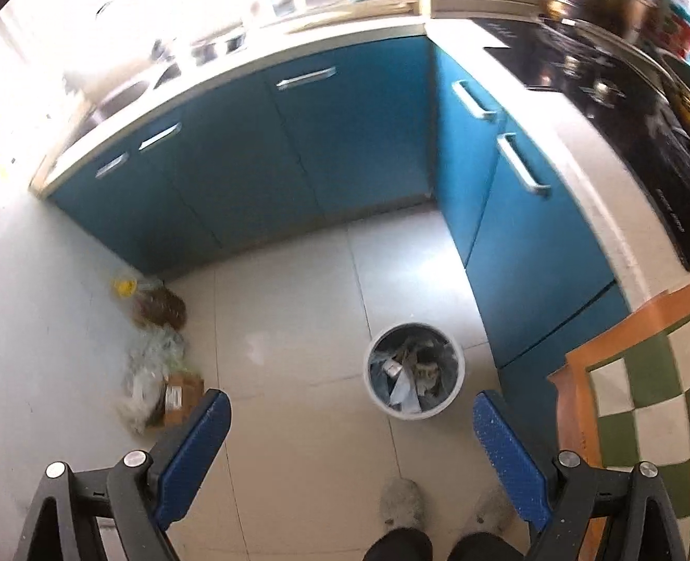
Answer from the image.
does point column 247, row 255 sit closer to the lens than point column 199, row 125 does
No.
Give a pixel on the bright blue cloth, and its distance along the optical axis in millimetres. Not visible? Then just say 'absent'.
absent
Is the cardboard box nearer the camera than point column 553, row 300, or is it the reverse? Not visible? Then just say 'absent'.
point column 553, row 300
